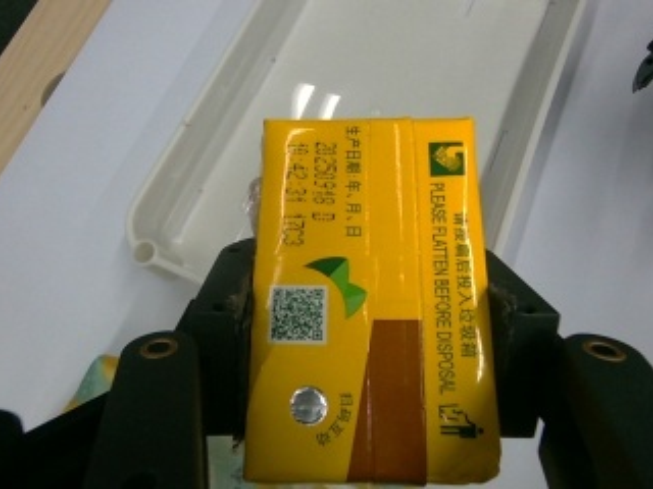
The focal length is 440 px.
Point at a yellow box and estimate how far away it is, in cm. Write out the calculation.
Pixel: (372, 406)
Opposite edges: (256, 300), (486, 300)
Size in the image = 486 - 256 = 230 px
Real size ~ 4.1 cm
Depth = focal length * real size / size in the image = 440 * 4.1 / 230 = 7.8 cm
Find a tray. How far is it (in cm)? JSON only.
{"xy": [331, 58], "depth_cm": 32.7}
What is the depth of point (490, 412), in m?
0.072
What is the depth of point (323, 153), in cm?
8.6
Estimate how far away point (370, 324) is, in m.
0.077
